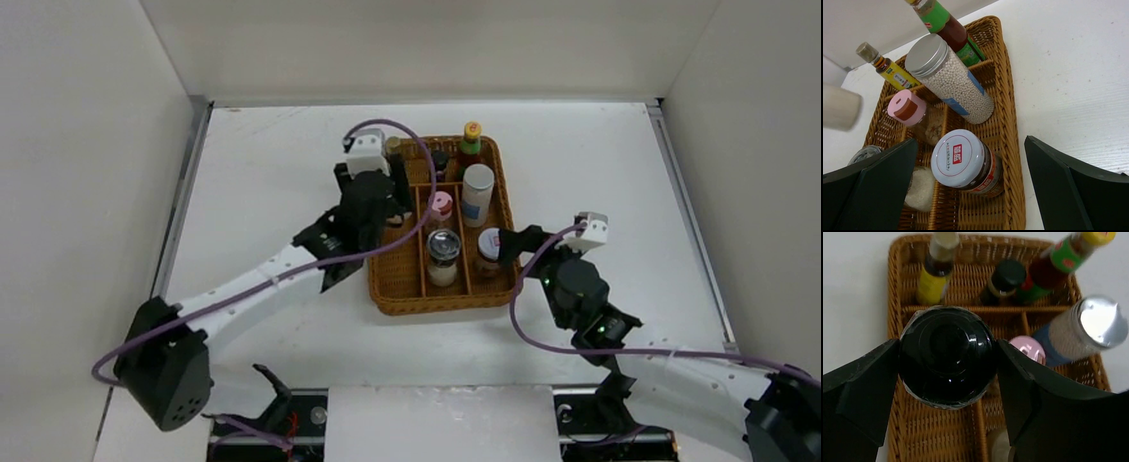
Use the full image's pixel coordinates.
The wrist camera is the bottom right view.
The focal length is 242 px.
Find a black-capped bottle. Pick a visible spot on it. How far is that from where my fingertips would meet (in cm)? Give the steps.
Where the fingertips would meet: pixel (947, 344), depth ≈ 14.9 cm
Black-capped bottle: pixel (946, 354), depth ≈ 12.6 cm
Forward = object depth - fingertip depth = 12.6 - 14.9 = -2.3 cm
Right of the fingertips ≈ 0.0 cm
Down from the fingertips ≈ 0.3 cm
Straight-line distance = √(forward² + right² + down²) = √((-2.3)² + 0.0² + 0.3²) = 2.3 cm
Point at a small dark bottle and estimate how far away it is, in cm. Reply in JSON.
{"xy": [1004, 280], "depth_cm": 30.0}
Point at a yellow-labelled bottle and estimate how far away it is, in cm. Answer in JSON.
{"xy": [935, 265], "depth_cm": 27.3}
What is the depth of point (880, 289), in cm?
38.3
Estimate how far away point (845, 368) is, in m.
0.098
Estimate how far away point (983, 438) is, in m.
0.274
